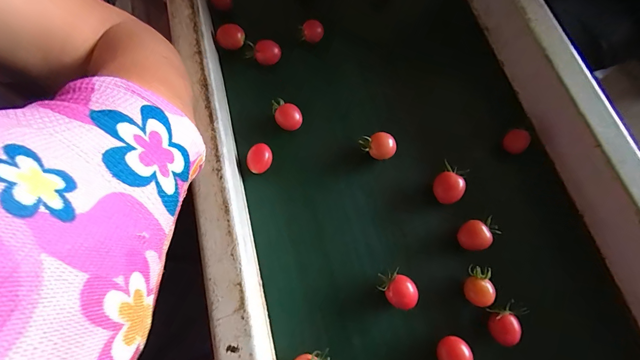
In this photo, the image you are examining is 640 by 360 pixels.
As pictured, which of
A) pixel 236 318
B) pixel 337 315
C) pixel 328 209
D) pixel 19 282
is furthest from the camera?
pixel 328 209

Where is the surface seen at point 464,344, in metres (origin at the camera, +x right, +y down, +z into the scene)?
(0.115, 0.132, 0.251)

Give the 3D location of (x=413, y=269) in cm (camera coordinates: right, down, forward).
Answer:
(8.7, 8.4, 29.4)

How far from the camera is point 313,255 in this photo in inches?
11.68

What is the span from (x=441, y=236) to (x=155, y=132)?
26.5 cm

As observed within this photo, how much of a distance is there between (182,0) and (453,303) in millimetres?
402

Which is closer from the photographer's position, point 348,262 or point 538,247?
point 348,262

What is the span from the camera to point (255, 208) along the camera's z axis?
1.024ft

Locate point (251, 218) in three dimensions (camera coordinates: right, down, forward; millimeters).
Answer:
(-68, 38, 308)

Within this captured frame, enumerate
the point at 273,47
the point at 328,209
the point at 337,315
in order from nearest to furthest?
the point at 337,315 < the point at 328,209 < the point at 273,47

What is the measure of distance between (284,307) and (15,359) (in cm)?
23.3

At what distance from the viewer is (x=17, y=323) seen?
64 millimetres

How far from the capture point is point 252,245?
0.297m

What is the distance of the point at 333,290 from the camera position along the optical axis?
0.285 metres

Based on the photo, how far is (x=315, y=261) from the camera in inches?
11.61

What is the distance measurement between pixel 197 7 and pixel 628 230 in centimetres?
44.2

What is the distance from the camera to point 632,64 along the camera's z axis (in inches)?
35.10

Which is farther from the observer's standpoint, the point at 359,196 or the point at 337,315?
the point at 359,196

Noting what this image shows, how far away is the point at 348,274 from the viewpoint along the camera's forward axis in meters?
0.291

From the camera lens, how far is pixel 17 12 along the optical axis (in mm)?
208

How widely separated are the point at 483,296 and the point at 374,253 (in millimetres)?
96

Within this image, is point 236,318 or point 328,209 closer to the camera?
point 236,318

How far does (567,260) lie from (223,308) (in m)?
0.366
